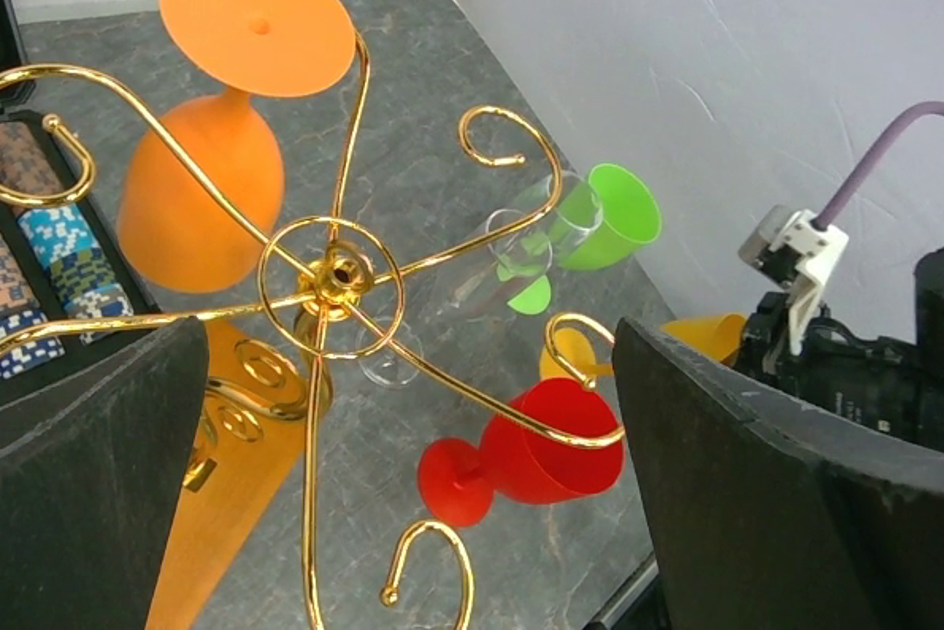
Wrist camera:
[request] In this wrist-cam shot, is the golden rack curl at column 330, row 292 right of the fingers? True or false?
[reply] false
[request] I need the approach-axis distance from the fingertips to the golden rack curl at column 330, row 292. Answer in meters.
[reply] Around 0.064m forward.
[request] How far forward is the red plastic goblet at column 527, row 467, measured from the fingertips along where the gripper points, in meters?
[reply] About 0.095m, forward only.
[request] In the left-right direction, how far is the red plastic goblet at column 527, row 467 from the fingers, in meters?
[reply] 0.071m to the right.
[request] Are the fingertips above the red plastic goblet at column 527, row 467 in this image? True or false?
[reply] True.
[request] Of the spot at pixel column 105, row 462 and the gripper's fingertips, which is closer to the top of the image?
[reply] The gripper's fingertips are closer to the top edge than the spot at pixel column 105, row 462.
